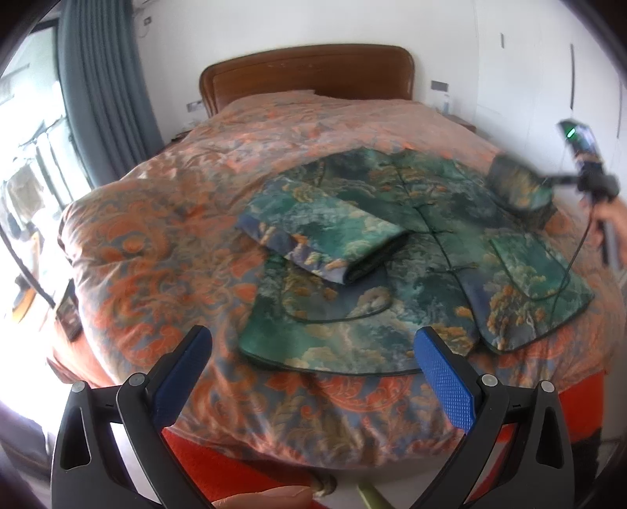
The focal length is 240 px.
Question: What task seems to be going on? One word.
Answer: Folding

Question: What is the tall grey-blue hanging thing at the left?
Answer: It is a curtain beside the window.

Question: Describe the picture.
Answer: A green patterned garment lies partly folded on a bed with an orange patterned cover, with black gripper jaws in the foreground and a hand holding another device at the right.

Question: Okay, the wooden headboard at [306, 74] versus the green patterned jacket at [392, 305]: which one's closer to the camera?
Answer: The green patterned jacket is nearer the lens.

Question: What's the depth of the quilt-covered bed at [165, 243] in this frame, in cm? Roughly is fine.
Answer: It's about 44 cm away.

